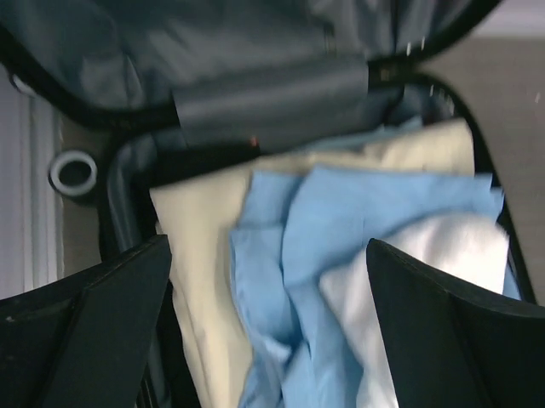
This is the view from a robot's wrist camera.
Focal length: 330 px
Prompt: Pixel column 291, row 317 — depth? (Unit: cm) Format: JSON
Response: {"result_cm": 27.7}

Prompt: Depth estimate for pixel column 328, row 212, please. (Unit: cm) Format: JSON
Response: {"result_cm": 30.7}

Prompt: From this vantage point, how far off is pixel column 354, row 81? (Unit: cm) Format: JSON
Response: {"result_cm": 34.5}

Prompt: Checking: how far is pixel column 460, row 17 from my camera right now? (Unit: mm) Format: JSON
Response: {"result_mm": 332}

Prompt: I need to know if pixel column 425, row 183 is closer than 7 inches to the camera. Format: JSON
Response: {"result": false}

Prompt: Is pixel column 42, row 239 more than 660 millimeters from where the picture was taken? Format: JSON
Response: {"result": false}

